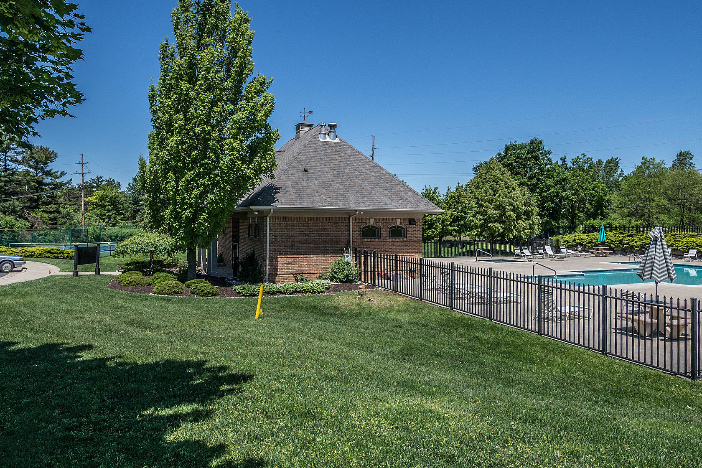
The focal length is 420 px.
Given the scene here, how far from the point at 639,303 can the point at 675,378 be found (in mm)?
1395

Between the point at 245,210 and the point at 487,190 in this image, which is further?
the point at 487,190

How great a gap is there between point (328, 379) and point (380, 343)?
9.99 ft

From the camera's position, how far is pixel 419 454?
413 centimetres

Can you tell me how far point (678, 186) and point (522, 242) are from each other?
772 inches

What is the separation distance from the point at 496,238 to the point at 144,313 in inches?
1238

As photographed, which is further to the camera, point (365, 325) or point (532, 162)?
point (532, 162)

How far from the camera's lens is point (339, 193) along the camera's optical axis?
18672mm

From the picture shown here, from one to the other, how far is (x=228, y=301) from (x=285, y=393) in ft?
29.1

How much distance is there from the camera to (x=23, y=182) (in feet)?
172

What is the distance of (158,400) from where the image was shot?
5.24 metres

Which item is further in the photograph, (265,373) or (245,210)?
(245,210)

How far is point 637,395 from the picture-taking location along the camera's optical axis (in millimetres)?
6641

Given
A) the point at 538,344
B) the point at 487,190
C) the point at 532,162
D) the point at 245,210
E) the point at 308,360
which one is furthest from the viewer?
the point at 532,162

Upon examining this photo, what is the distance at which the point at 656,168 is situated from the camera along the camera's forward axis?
57.6 m

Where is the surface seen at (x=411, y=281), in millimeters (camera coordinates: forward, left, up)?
(15273, -2175, -1708)

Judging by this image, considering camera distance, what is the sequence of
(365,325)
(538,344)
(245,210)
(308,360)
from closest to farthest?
(308,360) → (538,344) → (365,325) → (245,210)

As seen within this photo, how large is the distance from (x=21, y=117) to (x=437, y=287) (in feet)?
37.1

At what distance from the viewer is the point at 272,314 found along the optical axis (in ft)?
40.0

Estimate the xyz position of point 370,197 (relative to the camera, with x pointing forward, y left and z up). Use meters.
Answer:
(19.12, -0.86, 1.67)

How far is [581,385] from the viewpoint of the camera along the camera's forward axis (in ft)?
23.2

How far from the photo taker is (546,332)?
10117mm

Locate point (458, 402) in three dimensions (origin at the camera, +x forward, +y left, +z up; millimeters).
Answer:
(5637, -1430, -2236)
